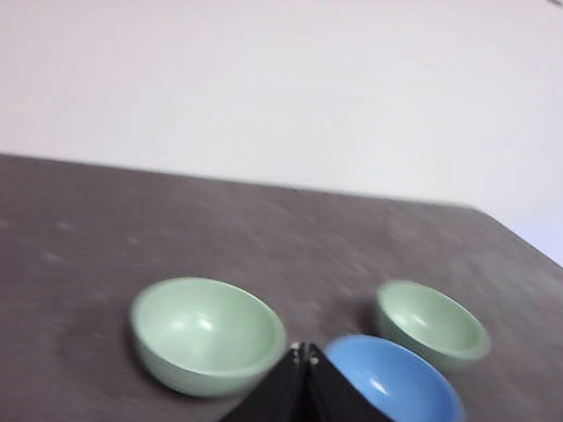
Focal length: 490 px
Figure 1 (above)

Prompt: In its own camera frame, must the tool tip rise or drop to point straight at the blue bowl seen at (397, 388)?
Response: Go down.

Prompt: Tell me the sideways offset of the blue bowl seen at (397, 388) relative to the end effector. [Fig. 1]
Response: Looks like 9.9 cm to the right.

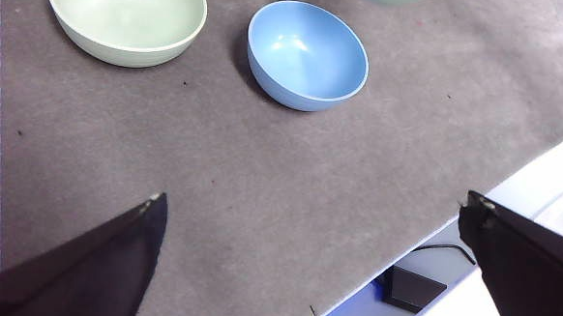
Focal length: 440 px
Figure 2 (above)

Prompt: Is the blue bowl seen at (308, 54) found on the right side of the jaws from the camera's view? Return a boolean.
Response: False

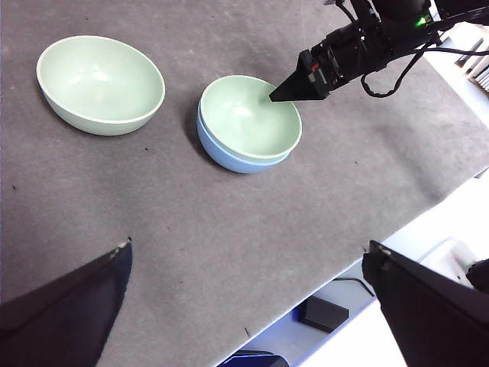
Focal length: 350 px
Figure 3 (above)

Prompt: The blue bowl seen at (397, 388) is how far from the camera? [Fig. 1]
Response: Depth: 52.9 cm.

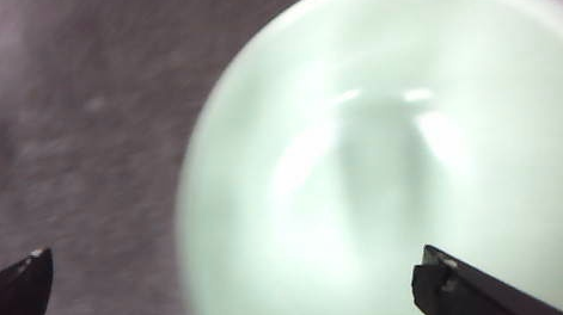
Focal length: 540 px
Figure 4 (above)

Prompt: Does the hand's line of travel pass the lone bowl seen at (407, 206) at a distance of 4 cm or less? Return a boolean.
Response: False

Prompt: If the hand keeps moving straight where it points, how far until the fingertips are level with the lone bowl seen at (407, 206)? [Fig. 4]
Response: Roughly 7.2 cm.

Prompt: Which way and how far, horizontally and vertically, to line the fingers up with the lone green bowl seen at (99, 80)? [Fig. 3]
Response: Move the gripper 19.7 cm to the left and 3.9 cm up.

